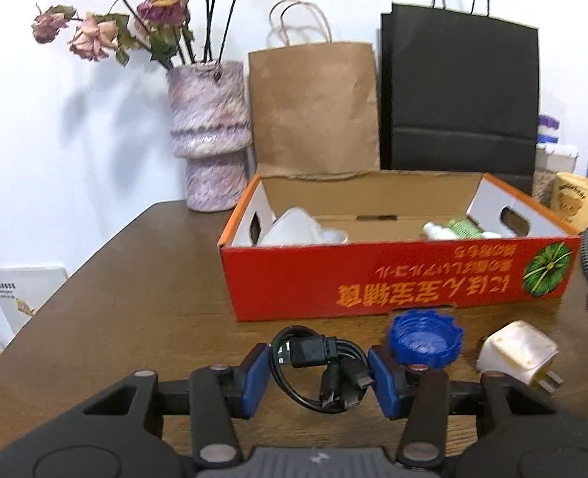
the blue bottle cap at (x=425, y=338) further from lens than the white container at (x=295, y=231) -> no
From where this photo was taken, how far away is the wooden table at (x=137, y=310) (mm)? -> 313
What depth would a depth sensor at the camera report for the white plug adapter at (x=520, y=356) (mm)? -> 174
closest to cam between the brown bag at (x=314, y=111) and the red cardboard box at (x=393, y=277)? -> red cardboard box
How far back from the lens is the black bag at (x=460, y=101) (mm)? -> 454
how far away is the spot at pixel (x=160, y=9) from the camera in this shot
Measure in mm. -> 356
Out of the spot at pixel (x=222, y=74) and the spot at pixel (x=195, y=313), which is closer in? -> spot at pixel (x=195, y=313)
